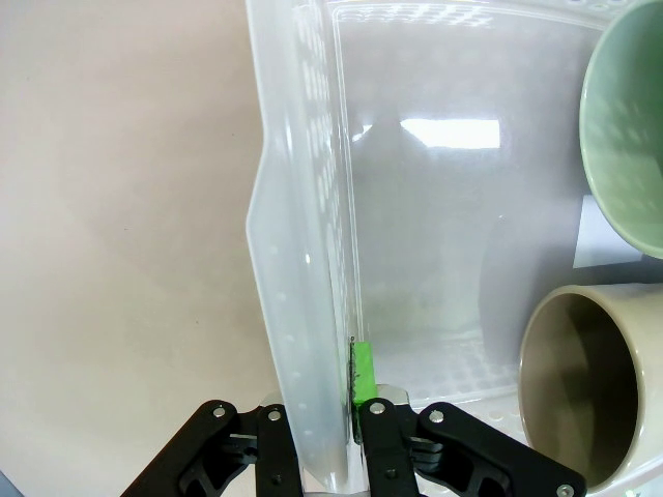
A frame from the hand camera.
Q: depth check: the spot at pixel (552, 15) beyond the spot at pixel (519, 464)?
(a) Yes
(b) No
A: (a) Yes
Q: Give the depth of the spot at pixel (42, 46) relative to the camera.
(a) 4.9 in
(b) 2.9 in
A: (a) 4.9 in
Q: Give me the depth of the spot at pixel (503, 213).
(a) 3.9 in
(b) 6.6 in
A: (b) 6.6 in
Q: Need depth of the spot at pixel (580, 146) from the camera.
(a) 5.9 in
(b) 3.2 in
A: (a) 5.9 in
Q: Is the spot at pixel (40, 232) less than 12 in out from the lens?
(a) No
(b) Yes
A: (b) Yes
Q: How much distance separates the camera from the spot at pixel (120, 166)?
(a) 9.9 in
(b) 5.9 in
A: (b) 5.9 in
